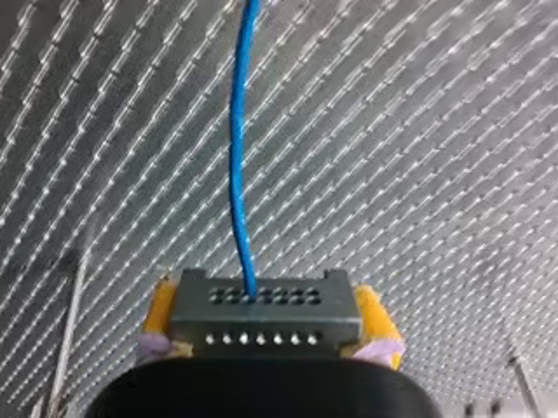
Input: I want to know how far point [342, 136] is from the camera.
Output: Looks like 29.4 centimeters.
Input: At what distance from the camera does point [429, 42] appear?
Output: About 25.4 centimeters.
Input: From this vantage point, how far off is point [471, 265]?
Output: About 39.4 centimeters.
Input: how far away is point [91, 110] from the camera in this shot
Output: That's 27.0 centimeters.
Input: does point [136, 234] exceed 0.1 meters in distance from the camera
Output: Yes
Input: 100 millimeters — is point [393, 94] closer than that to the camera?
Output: No
